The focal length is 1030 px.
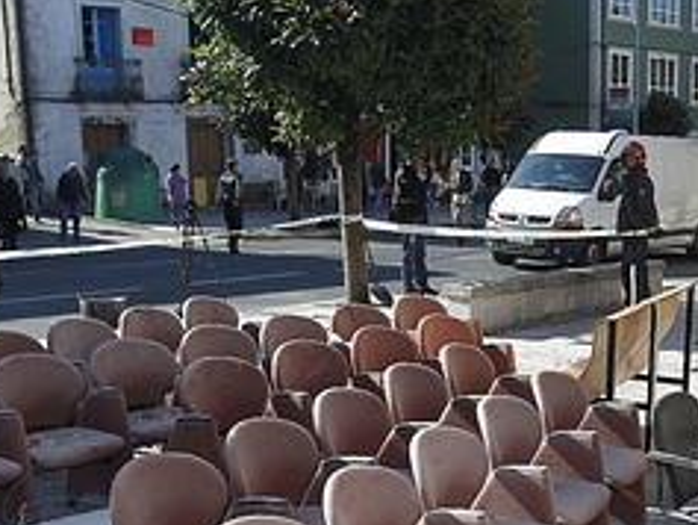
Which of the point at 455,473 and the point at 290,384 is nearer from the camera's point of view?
the point at 455,473

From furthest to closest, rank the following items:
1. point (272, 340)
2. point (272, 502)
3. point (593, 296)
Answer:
point (593, 296) > point (272, 340) > point (272, 502)

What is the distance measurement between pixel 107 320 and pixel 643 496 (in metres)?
4.60

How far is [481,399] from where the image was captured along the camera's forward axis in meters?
5.64

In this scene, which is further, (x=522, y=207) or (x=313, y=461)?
(x=522, y=207)

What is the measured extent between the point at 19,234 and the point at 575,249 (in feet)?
34.3

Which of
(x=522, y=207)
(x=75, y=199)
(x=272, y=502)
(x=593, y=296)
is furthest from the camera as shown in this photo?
(x=75, y=199)

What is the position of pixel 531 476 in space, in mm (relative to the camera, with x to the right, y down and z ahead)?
(858, 1003, 4743)

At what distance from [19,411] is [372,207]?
2307 cm

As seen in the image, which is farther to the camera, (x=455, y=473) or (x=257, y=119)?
(x=257, y=119)

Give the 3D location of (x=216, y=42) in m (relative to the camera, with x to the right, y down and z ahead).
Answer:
(-1.13, -1.94, 9.47)

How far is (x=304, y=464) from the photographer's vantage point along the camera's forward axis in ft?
16.9

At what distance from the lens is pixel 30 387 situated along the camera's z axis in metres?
6.28

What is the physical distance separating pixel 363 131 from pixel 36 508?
462 cm

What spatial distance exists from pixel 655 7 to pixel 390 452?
3270 centimetres

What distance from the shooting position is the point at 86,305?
864cm

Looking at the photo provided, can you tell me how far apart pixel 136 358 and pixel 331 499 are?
9.78 feet

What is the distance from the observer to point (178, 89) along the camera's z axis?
29.1 metres

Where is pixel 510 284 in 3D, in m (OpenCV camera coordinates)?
(1.93, 0.26, 12.07)

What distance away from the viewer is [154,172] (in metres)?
25.8

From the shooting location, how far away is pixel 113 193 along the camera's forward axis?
25246 millimetres

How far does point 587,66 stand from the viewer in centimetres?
3353

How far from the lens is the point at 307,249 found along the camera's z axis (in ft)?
66.7
